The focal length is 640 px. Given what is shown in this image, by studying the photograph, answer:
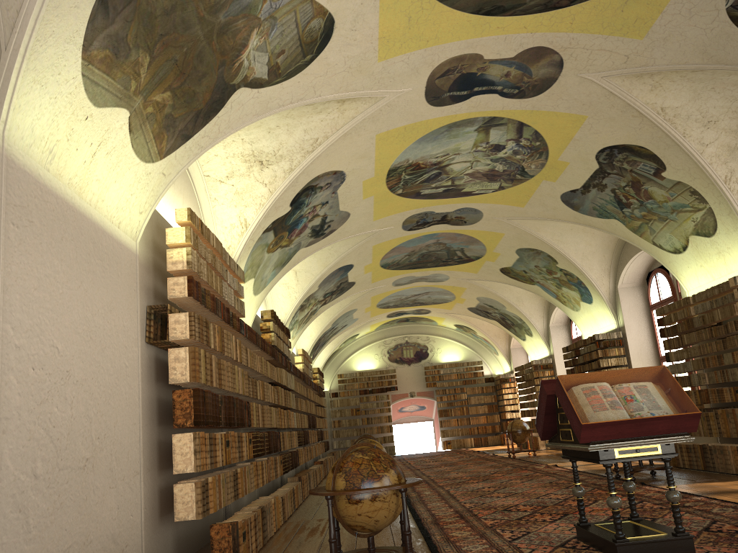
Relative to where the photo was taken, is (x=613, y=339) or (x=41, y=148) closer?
(x=41, y=148)

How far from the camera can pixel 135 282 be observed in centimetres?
797

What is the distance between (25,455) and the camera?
504 cm

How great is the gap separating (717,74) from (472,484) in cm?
1029

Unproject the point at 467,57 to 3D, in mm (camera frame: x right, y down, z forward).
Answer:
(1646, -3874, 10693)

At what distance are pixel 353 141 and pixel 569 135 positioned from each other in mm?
4701

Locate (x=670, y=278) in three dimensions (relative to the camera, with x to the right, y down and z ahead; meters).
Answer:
(8.89, -0.32, 18.83)

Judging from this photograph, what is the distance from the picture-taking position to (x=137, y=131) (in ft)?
23.7

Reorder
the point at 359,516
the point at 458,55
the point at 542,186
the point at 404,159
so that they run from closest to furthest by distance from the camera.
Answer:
the point at 359,516
the point at 458,55
the point at 404,159
the point at 542,186

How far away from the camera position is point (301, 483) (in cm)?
1556

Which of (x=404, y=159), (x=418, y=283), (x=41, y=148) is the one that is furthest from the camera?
(x=418, y=283)

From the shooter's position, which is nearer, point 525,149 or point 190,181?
point 190,181

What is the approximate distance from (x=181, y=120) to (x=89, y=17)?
237 centimetres

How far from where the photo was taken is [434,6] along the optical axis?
30.0ft

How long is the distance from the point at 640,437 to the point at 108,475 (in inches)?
218

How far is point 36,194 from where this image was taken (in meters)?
5.62

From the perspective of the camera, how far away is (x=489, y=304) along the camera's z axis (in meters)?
29.7

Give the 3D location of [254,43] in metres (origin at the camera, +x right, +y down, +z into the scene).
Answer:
(-1.43, -3.08, 8.01)

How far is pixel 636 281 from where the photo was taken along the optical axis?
2046 centimetres

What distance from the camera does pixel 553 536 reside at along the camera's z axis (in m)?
8.13

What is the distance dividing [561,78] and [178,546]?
391 inches

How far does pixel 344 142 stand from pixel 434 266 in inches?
517

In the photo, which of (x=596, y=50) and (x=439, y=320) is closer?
(x=596, y=50)
